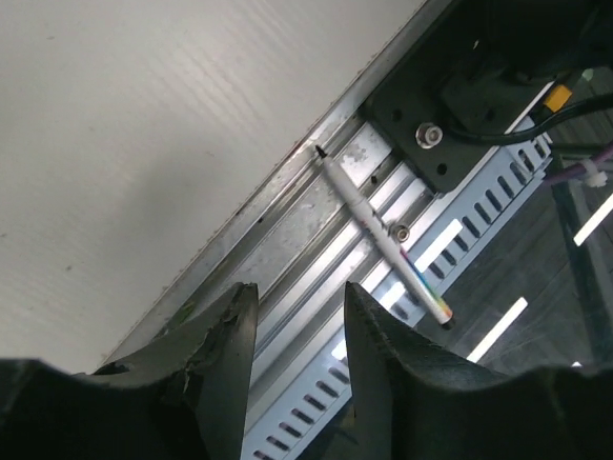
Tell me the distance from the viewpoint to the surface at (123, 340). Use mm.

Estimated at 200 mm.

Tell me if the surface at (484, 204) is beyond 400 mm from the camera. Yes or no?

no

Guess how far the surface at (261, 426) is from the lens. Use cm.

The surface at (261, 426) sits about 23.5 cm away.

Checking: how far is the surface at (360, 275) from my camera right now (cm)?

The surface at (360, 275) sits about 23.3 cm away.

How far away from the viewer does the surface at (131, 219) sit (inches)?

Maybe 7.5 in.

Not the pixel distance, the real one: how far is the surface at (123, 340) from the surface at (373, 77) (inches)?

I get 7.1 in.

